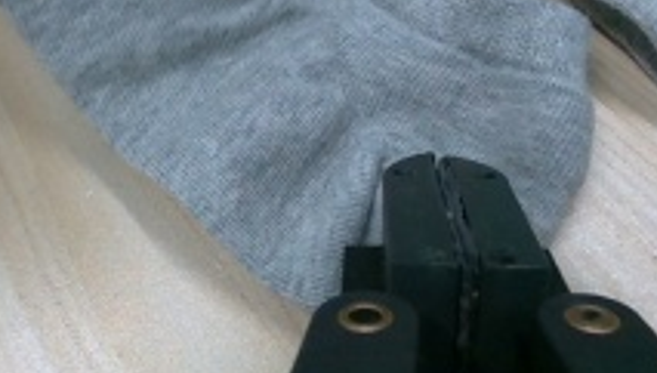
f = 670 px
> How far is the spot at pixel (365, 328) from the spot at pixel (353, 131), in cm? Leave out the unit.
4.6
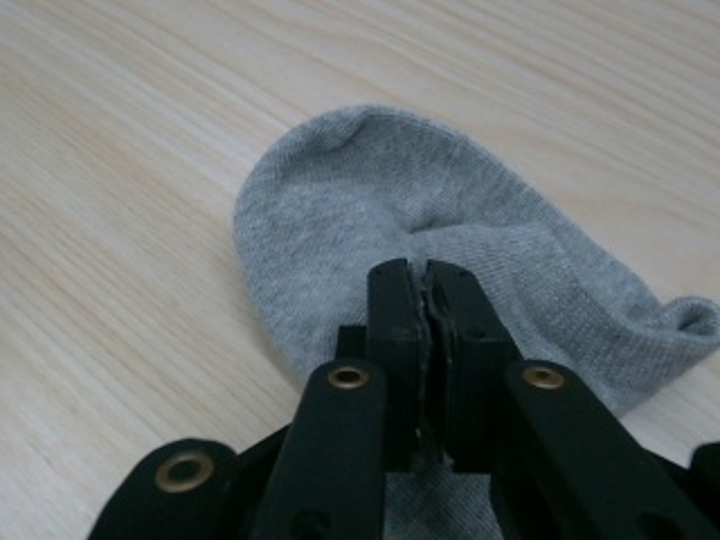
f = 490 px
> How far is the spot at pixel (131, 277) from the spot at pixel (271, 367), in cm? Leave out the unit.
4.5
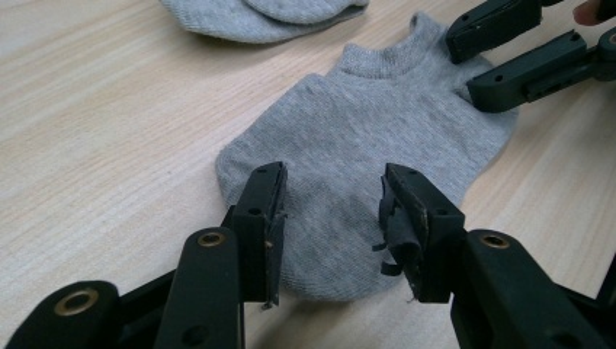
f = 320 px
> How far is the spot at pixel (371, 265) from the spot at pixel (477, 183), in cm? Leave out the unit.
6.5
